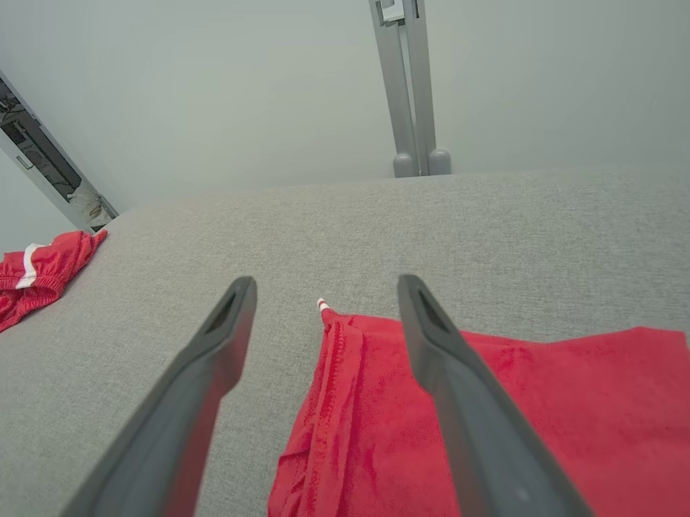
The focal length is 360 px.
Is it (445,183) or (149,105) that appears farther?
(149,105)

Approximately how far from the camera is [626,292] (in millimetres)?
249

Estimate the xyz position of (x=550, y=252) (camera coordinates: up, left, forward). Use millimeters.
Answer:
(5, -158, 288)

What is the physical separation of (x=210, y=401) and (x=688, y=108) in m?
0.760

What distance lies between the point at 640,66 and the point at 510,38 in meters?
0.185

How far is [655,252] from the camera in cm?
26.7

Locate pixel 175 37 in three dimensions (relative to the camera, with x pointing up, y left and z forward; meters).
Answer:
(0.442, 0.336, 0.670)

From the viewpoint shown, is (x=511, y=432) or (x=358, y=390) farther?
(x=358, y=390)

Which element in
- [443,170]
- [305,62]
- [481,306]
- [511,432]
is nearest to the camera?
[511,432]

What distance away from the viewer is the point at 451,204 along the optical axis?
0.370 m

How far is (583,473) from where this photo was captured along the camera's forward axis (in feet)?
0.516

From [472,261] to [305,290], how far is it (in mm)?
143

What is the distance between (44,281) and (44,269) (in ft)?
0.069

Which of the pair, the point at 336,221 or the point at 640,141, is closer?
the point at 336,221

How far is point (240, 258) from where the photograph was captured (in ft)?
1.252

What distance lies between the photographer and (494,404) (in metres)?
0.069

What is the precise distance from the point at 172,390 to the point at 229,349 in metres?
0.017

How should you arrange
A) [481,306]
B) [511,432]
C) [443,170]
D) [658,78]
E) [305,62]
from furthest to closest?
1. [443,170]
2. [305,62]
3. [658,78]
4. [481,306]
5. [511,432]

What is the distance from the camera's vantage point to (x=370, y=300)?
0.960 ft

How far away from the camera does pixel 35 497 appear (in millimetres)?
253

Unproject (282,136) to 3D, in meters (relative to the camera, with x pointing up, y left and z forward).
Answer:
(0.270, 0.137, 0.772)

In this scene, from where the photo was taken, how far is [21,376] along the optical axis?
1.147ft

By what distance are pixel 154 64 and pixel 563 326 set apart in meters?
0.866
